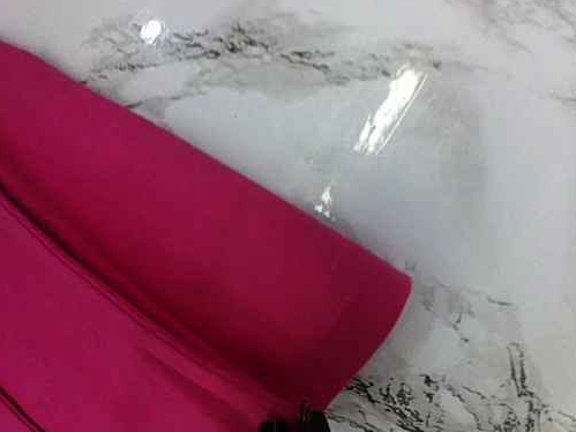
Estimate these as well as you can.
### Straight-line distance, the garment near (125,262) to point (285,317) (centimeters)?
5.7cm.

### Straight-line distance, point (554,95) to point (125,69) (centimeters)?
14.0cm.

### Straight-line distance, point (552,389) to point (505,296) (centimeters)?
4.1cm.

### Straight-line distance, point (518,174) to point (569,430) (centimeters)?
9.5cm.

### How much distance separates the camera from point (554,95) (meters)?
0.100m.

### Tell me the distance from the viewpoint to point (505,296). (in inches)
4.2in.

